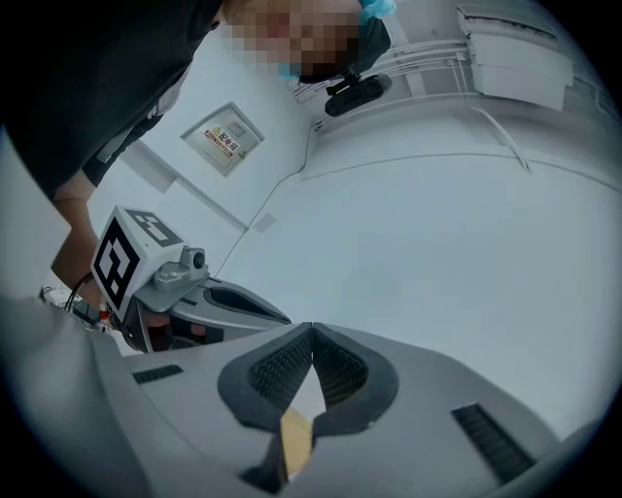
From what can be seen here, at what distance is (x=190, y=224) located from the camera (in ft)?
2.755

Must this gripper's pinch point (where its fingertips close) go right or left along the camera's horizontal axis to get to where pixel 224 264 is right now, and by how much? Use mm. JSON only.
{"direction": "left", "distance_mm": 665}

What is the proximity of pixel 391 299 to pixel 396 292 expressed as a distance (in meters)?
0.030

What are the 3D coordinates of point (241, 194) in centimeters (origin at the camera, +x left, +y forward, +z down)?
(56.8, 106.2, -43.7)

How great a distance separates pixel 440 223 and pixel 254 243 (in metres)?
1.208

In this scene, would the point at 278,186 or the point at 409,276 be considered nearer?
the point at 409,276

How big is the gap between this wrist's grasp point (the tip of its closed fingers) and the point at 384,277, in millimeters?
497

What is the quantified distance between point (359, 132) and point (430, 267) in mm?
1485

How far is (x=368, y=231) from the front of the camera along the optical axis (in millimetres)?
655

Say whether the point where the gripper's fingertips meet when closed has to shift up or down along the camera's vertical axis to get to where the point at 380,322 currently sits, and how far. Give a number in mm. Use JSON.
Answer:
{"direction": "down", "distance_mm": 196}

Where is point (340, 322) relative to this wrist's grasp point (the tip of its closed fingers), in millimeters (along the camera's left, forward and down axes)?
(-112, 408, 225)

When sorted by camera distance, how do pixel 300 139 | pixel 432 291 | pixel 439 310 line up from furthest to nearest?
pixel 300 139 > pixel 432 291 > pixel 439 310

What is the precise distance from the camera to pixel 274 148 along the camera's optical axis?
3.976ft

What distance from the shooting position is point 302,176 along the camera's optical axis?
134.3 centimetres

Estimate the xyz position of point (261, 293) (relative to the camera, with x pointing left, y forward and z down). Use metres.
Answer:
(0.307, 0.839, 0.268)

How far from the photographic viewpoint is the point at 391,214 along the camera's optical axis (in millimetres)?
633

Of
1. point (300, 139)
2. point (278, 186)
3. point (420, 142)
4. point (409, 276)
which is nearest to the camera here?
point (409, 276)

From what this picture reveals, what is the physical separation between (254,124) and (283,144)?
34.3cm

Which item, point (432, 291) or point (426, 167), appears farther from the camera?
point (426, 167)

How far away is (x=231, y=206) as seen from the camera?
101.8 cm

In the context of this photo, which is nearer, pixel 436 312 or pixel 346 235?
pixel 436 312

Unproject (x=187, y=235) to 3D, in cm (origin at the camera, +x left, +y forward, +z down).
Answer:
(86.3, 82.4, -8.9)

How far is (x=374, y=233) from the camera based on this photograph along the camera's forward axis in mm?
633

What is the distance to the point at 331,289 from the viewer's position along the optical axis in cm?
60.8

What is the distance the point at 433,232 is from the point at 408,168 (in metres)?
0.463

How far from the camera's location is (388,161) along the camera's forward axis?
0.811 m

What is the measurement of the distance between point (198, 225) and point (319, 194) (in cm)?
89.9
